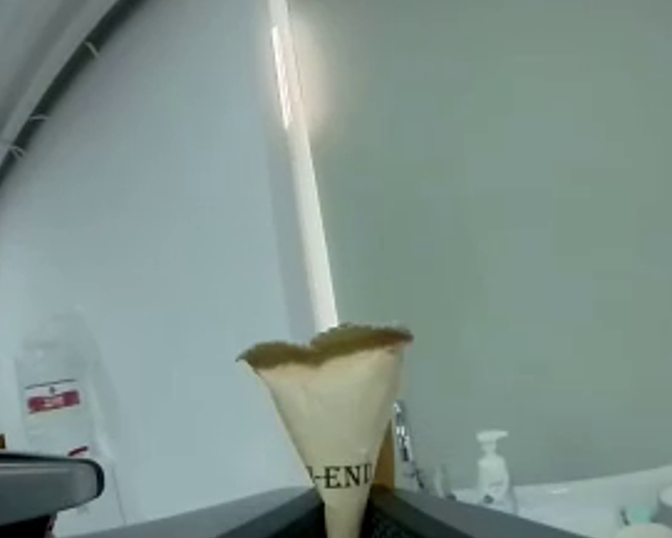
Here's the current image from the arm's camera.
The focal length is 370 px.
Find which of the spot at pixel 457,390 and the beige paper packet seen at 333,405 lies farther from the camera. The spot at pixel 457,390
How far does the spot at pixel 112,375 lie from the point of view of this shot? Around 120.2 cm
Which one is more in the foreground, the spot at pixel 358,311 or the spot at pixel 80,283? The spot at pixel 358,311
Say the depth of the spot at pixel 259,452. Around 84.0 cm
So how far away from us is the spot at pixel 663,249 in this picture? Around 60.3 cm
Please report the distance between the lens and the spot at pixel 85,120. Around 154.8 cm
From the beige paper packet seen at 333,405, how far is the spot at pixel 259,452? Around 87.1 cm
